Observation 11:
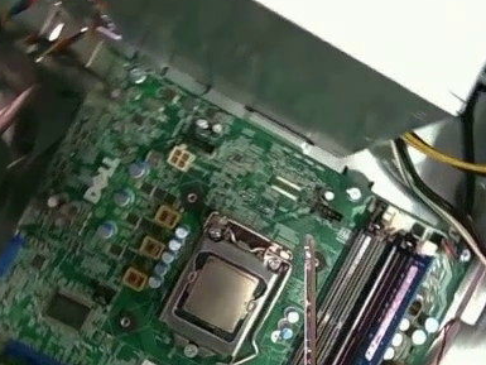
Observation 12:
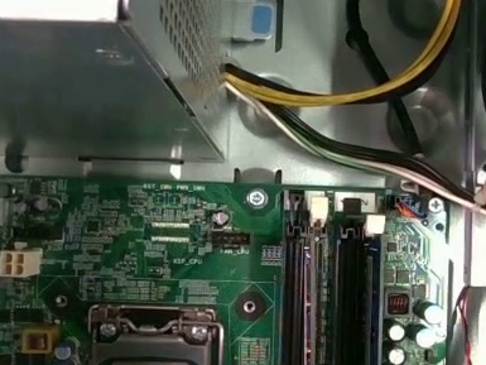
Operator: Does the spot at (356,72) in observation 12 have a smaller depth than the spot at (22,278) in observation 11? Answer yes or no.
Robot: yes
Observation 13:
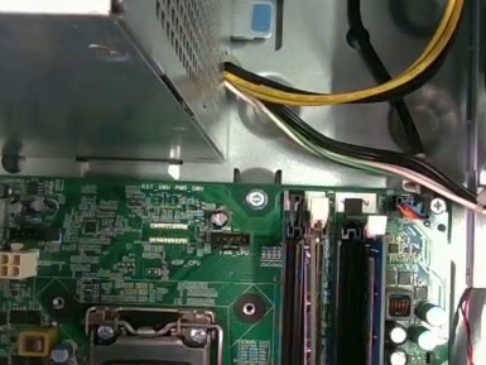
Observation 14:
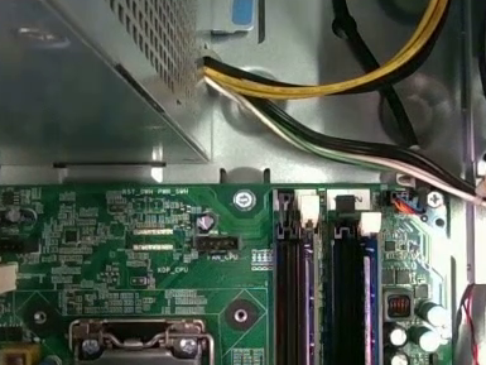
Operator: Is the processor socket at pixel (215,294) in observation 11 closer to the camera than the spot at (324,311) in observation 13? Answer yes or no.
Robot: no
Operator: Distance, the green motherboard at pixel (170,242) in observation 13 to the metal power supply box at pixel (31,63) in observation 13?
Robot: 12.6 centimetres
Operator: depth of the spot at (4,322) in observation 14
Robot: 19.2 centimetres
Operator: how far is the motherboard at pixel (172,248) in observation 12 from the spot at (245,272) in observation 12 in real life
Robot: 3.1 centimetres
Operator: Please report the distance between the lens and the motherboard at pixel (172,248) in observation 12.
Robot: 20.4 centimetres
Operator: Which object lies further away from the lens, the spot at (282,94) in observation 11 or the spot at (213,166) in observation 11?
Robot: the spot at (213,166) in observation 11
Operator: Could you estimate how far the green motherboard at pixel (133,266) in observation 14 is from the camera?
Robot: 19.2 centimetres
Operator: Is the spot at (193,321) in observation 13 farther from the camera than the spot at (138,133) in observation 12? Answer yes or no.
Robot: yes
